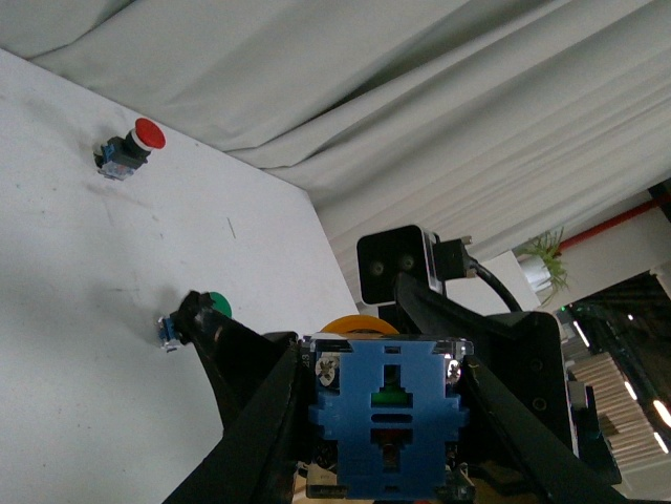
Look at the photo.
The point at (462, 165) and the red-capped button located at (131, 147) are 81.6 cm apart.
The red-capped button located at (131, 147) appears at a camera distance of 45.2 cm.
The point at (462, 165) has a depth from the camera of 105.1 cm.
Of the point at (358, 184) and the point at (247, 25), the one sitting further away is the point at (358, 184).
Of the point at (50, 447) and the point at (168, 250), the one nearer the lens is the point at (50, 447).
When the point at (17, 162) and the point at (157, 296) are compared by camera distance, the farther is the point at (157, 296).
